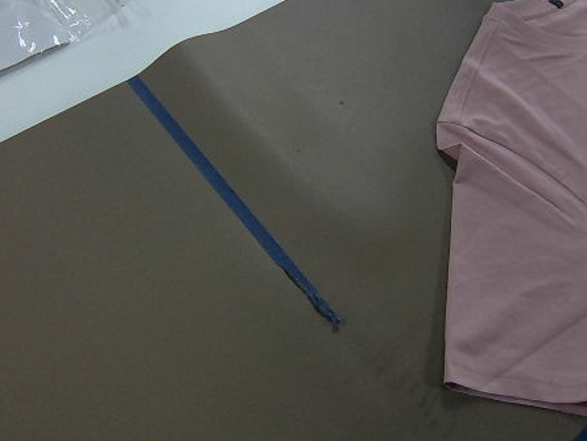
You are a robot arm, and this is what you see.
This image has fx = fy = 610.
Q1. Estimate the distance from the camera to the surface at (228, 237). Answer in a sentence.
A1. From the viewpoint of this photo, the surface at (228, 237) is 425 mm away.

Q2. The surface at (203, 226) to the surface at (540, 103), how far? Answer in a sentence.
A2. distance from the surface at (203, 226) to the surface at (540, 103) is roughly 289 mm

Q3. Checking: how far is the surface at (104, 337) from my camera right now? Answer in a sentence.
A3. The surface at (104, 337) lies at roughly 389 mm from the camera.

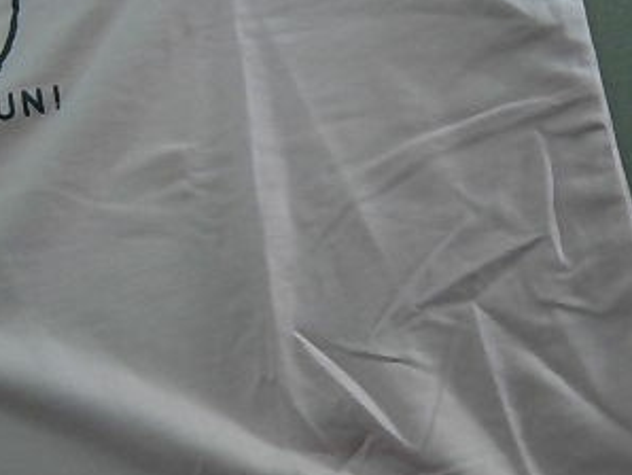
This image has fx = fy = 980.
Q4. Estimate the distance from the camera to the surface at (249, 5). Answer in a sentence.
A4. From the viewpoint of this photo, the surface at (249, 5) is 348 mm away.

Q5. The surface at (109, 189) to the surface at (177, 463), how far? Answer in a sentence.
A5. distance from the surface at (109, 189) to the surface at (177, 463) is roughly 99 mm

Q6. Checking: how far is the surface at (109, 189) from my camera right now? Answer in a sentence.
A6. The surface at (109, 189) lies at roughly 341 mm from the camera.

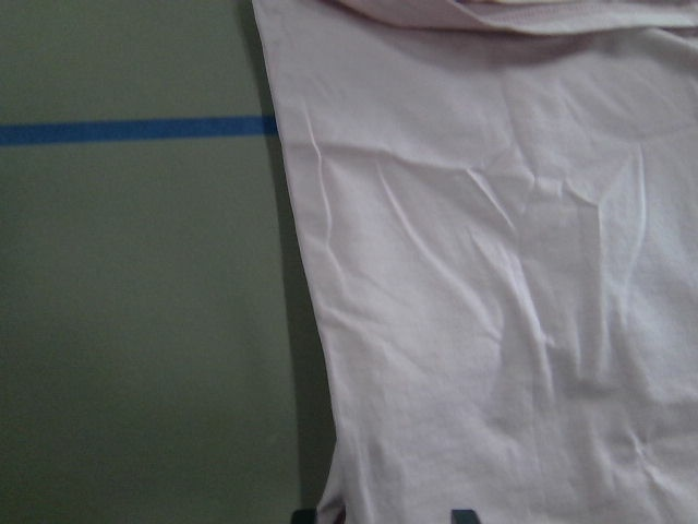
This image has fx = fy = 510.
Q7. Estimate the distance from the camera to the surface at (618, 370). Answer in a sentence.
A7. From the viewpoint of this photo, the surface at (618, 370) is 221 mm away.

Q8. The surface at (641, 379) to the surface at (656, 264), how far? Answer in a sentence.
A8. distance from the surface at (641, 379) to the surface at (656, 264) is roughly 55 mm

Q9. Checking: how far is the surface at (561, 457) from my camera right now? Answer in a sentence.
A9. The surface at (561, 457) lies at roughly 208 mm from the camera.

